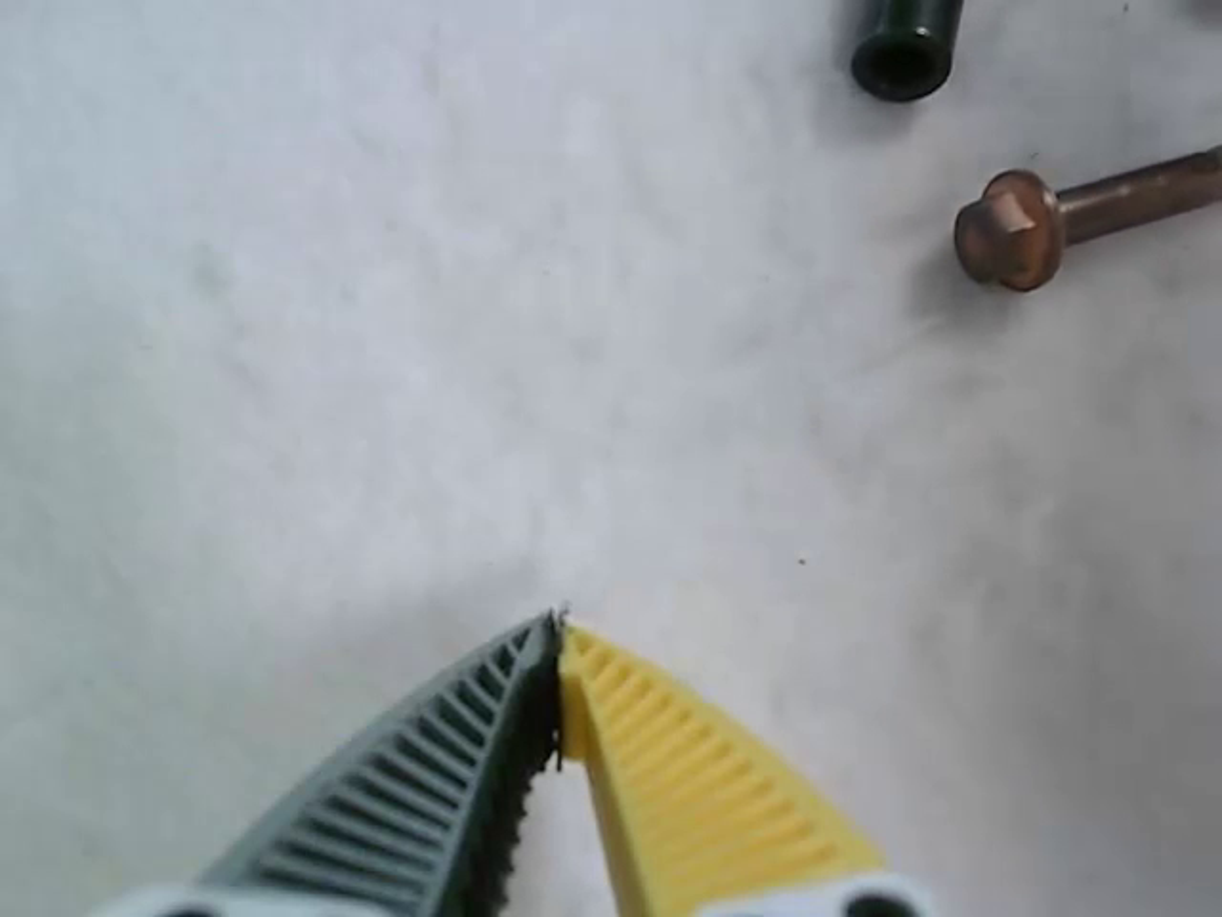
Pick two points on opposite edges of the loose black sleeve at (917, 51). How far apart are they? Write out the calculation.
Actual size ≈ 1.8 cm
Endpoints: (854, 51), (953, 51)
Size in the image = 953 - 854 = 99 px
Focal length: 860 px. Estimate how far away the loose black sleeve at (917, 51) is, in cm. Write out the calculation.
Depth = focal length · actual size / size in the image = 860 · 1.8 / 99 = 15.6 cm
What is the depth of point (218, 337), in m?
0.163
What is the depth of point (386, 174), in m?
0.170
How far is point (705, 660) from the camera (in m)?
0.144
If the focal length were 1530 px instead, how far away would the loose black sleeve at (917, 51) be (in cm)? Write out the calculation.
Depth = focal length · actual size / size in the image = 1530 · 1.8 / 99 = 27.8 cm
